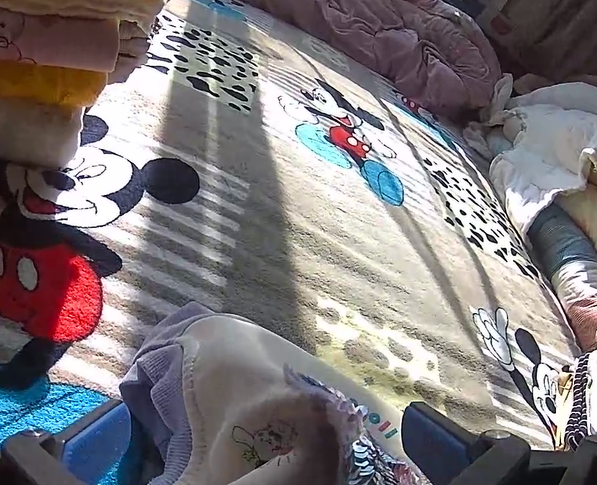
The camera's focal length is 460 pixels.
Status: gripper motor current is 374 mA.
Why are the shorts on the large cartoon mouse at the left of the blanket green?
The shorts on that cartoon mouse are red, not green.

Check which of point (225, 254) and point (338, 435) is farther from the camera.
point (225, 254)

checking depth order, point (9, 297) or the purple quilt at (327, 6) nearer the camera?
point (9, 297)

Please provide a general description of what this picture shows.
A gripper is positioned over a garment with sequins on a sunlit blanket printed with cartoon mice, with folded fabrics stacked at the left and more textiles piled at the back and right.

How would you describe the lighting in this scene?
Bright sunlight with strong shadows

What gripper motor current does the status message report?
374 mA

